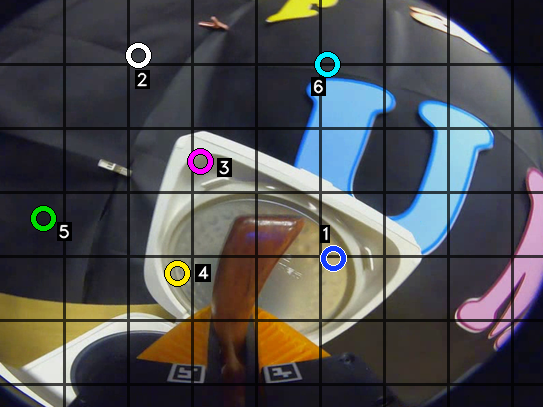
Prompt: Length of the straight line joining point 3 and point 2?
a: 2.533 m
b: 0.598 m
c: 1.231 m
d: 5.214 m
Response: b: 0.598 m

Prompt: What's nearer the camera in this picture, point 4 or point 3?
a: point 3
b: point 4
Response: a: point 3

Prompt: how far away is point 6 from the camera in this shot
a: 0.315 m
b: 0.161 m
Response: a: 0.315 m

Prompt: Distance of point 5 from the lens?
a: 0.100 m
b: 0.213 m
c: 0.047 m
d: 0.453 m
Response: d: 0.453 m

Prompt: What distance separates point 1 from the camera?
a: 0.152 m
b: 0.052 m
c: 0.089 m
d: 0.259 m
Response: a: 0.152 m

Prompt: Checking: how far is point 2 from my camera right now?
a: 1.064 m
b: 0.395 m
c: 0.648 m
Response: b: 0.395 m

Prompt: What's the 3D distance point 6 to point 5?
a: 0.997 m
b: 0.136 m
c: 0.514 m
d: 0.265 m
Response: a: 0.997 m

